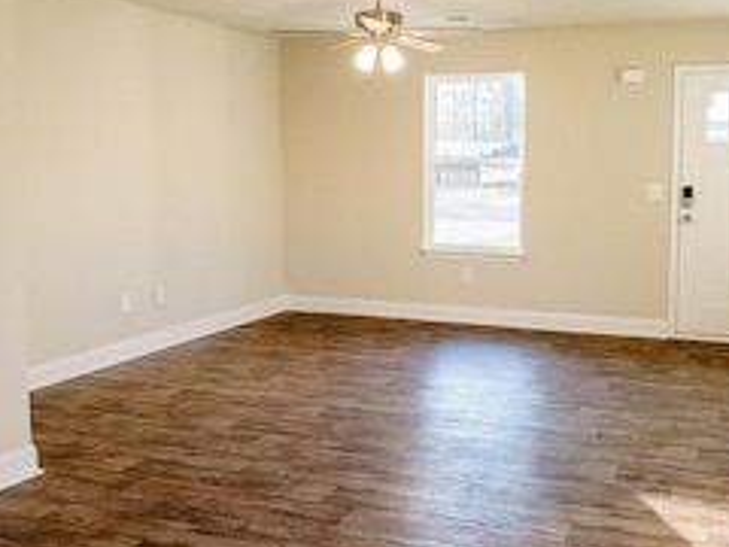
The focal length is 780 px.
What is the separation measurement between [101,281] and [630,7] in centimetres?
388

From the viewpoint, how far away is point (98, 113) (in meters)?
5.19

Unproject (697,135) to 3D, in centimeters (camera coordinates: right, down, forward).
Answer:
(245, -101, 537)

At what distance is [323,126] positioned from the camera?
670 centimetres

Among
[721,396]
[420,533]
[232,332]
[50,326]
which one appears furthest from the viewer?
[232,332]

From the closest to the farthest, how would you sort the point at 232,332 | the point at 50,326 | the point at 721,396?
1. the point at 721,396
2. the point at 50,326
3. the point at 232,332

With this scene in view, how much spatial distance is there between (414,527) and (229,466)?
103 centimetres

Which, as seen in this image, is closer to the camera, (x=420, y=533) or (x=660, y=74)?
(x=420, y=533)

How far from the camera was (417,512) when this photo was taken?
3.04 m

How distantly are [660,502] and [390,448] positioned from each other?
1265 mm

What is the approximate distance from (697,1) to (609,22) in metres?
0.89

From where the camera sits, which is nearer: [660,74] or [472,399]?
[472,399]

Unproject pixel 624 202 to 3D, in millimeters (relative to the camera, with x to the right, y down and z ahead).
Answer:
(1992, -543, 5662)

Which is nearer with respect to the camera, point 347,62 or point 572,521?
point 572,521

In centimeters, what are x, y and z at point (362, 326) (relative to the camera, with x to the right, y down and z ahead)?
(4, 41, 636)

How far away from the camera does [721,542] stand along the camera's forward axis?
8.66 ft

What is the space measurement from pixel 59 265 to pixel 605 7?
12.5 feet

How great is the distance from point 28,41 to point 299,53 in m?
2.46

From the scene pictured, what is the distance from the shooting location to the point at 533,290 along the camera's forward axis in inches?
240

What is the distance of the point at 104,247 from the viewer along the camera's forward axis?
5.34 metres

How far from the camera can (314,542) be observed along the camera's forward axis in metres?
2.87

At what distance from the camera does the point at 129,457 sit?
12.4ft

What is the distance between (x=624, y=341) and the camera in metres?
5.61
